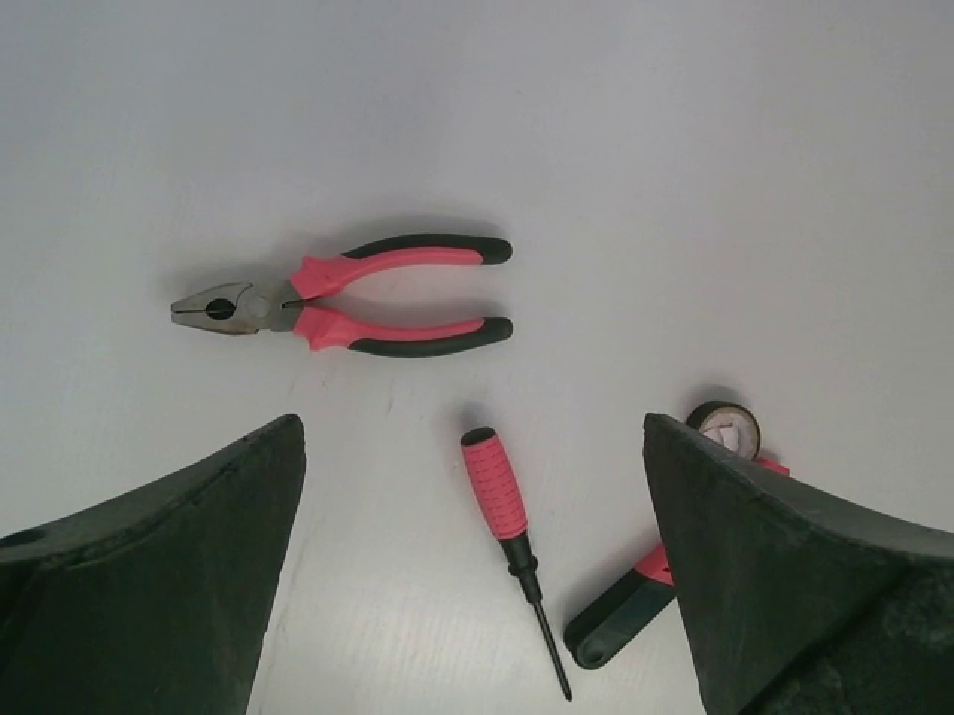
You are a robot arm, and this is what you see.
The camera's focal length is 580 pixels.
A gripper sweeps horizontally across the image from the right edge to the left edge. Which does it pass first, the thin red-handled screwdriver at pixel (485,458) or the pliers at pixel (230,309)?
The thin red-handled screwdriver
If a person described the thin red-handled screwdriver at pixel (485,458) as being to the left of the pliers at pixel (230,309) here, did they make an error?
Yes
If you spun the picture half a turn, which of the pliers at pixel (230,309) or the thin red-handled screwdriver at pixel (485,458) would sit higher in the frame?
The thin red-handled screwdriver
